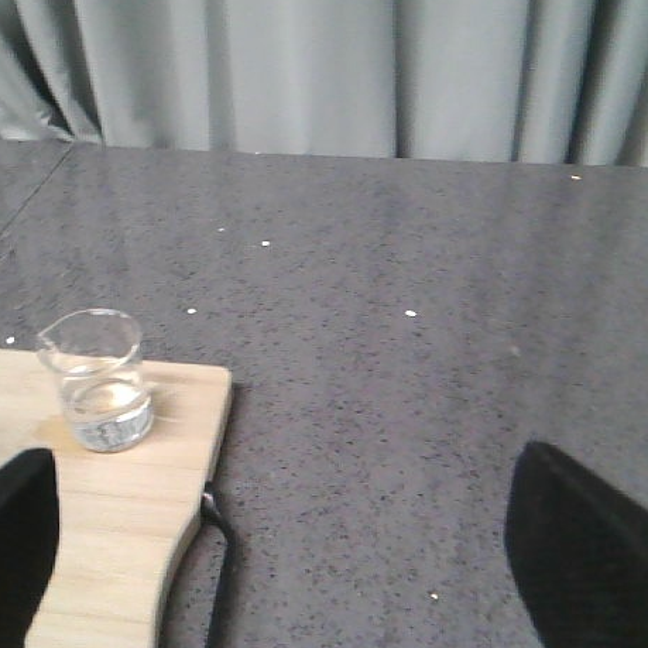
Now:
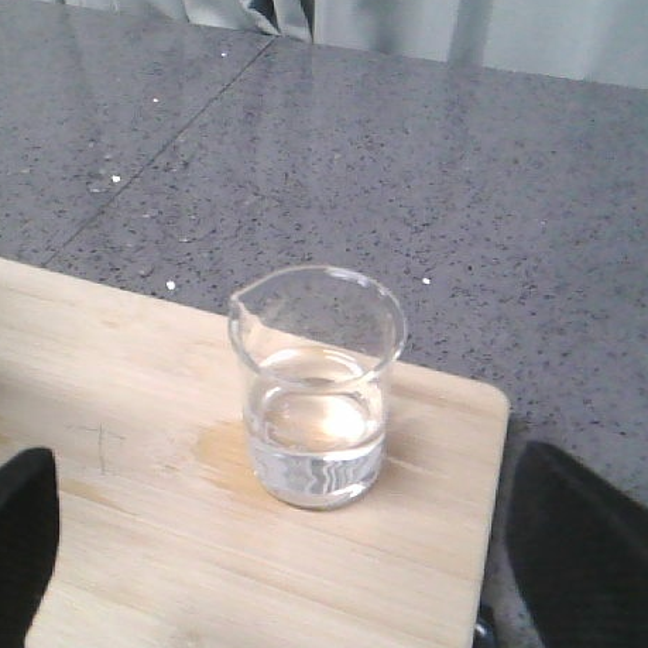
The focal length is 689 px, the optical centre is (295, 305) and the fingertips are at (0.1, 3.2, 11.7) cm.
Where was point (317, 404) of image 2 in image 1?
[106, 392]
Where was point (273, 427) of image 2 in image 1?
[80, 410]
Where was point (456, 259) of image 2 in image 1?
[212, 293]
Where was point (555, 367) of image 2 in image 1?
[270, 352]
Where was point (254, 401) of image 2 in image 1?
[67, 397]
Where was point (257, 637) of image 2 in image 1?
[81, 519]
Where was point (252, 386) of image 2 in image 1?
[63, 388]
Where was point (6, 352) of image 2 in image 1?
out of view
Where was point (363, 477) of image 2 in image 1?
[140, 429]
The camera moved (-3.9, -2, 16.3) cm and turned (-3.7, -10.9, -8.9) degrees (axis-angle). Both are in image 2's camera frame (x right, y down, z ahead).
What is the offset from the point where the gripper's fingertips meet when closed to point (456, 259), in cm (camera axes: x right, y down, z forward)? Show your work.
Match in image 1: (212, 293)
Lens distortion: small
With the camera's turn undone = (212, 293) rotated by (3.7, 10.9, 8.9) degrees = (349, 246)
Shift in x = 349 - 456 = -107 px
Pixels from centre = 349 - 295 = 54 px
Depth = (focal length * move right - pixels from centre * move ahead) / shift = (689 * (-3.9) - 54 * 16.3) / (-107) = (-2687.1 - 880.2) / (-107) = -3567.3 / (-107) = 33.3 cm
Right of the camera = (x - centre x) * depth / focal length = (456 - 295) * 33.3 / 689 = 7.8 cm
Down from the camera = (y - centre y) * depth / focal length = (259 - 305) * 33.3 / 689 = -2.2 cm
From the fingertips = (right, down, depth) - fingertips = (7.8, -2.2, 33.3) - (0.1, 3.2, 11.7) = (7.7, -5.4, 21.6) cm
Would closing now pinch that exact spot? no
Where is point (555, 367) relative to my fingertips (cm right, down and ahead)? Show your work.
Match in image 1: (270, 352)
Lens distortion: small
With the camera's turn undone = (270, 352) rotated by (3.7, 10.9, 8.9) degrees = (398, 314)
Shift in x = 398 - 555 = -157 px
Pixels from centre = 398 - 295 = 103 px
Depth = (focal length * move right - pixels from centre * move ahead) / shift = (689 * (-3.9) - 103 * 16.3) / (-157) = (-2687.1 - 1678.9) / (-157) = -4366 / (-157) = 27.8 cm
Right of the camera = (x - centre x) * depth / focal length = (555 - 295) * 27.8 / 689 = 10.5 cm
Down from the camera = (y - centre y) * depth / focal length = (367 - 305) * 27.8 / 689 = 2.5 cm
From the fingertips = (right, down, depth) - fingertips = (10.5, 2.5, 27.8) - (0.1, 3.2, 11.7) = (10.4, -0.7, 16.1) cm
Would closing now pinch that exact spot? no
